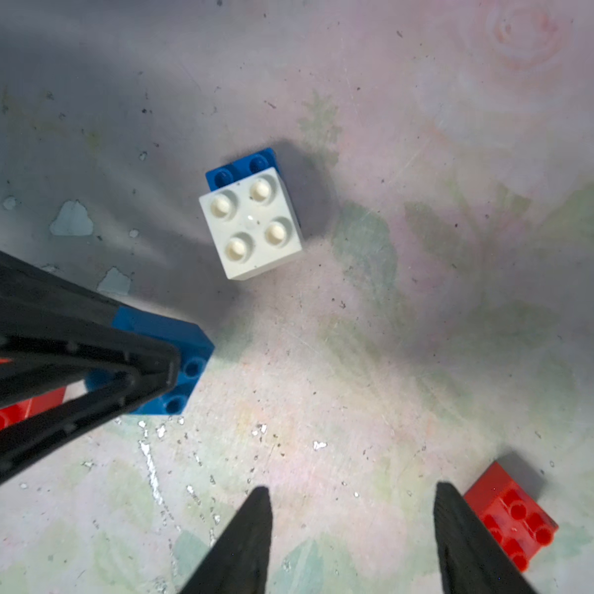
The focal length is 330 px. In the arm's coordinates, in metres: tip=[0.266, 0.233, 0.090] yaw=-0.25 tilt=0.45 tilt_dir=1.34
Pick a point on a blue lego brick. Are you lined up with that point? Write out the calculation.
Blue lego brick: at (200, 347)
Where the gripper would land: (346, 407)
Error right in the image ≈ -0.058 m
Error up in the image ≈ 0.034 m
Image right, in the arm's axes = (cos(yaw), sin(yaw)) = (cos(-0.25), sin(-0.25)) = (0.969, -0.247)
Image up, in the arm's axes = (-sin(yaw), cos(yaw)) = (0.247, 0.969)
Move = error right · image right + error up · image up = -0.058 · (0.969, -0.247) + 0.034 · (0.247, 0.969) = (-0.048, 0.047) m
Goal = tip + move = (0.266, 0.233) + (-0.048, 0.047) = (0.218, 0.280) m
Distance to move = √((-0.048)² + 0.047²) = 0.067 m
Lined up (within 0.02 m)? 0.067 ≥ 0.02, so no
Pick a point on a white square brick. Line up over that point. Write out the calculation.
White square brick: at (249, 211)
Where the gripper would land: (346, 407)
Error right in the image ≈ -0.038 m
Error up in the image ≈ 0.084 m
Image right, in the arm's axes = (cos(yaw), sin(yaw)) = (cos(-0.25), sin(-0.25)) = (0.969, -0.247)
Image up, in the arm's axes = (-sin(yaw), cos(yaw)) = (0.247, 0.969)
Move = error right · image right + error up · image up = -0.038 · (0.969, -0.247) + 0.084 · (0.247, 0.969) = (-0.016, 0.091) m
Goal = tip + move = (0.266, 0.233) + (-0.016, 0.091) = (0.250, 0.324) m
Distance to move = √((-0.016)² + 0.091²) = 0.092 m
Lined up before moving (within 0.02 m)? 0.092 ≥ 0.02, so no
